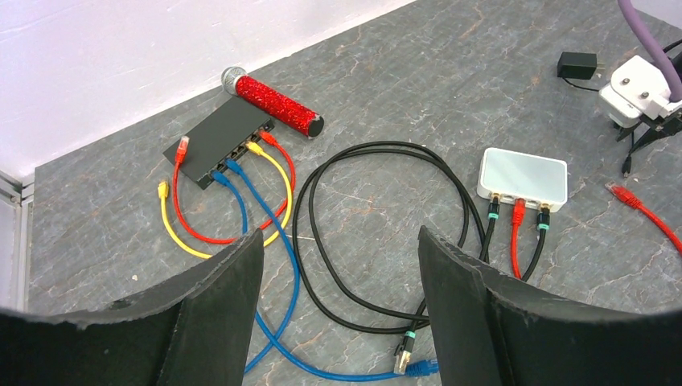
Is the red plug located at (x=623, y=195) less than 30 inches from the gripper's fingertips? Yes
